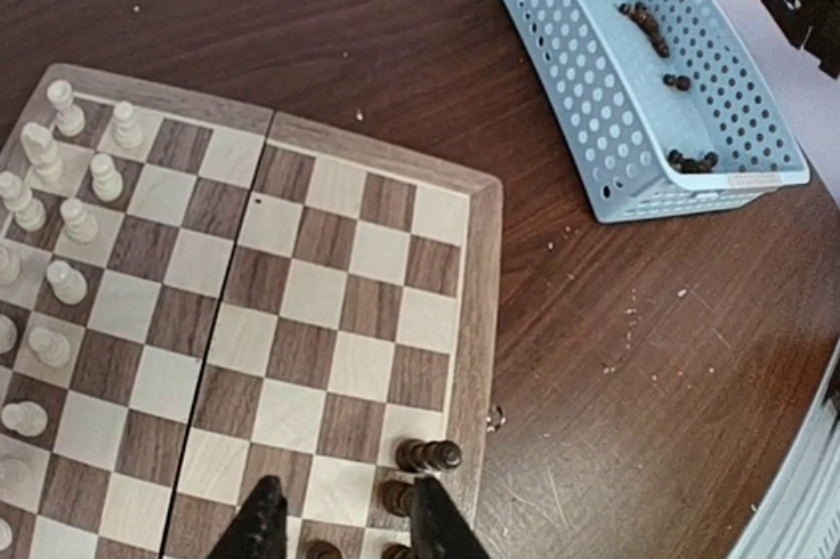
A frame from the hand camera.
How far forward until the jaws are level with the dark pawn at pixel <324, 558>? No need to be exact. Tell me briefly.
6 centimeters.
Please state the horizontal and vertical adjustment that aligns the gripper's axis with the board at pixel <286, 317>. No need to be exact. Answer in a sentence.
The gripper should go 3 centimeters to the left and 6 centimeters down.
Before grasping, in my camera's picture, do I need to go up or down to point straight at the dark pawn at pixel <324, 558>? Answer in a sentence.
It's down.
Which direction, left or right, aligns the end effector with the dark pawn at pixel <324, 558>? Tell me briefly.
Easy: left.
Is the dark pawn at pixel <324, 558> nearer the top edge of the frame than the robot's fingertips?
No.
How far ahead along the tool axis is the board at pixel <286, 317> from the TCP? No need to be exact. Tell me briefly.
15 centimeters in the pointing direction.
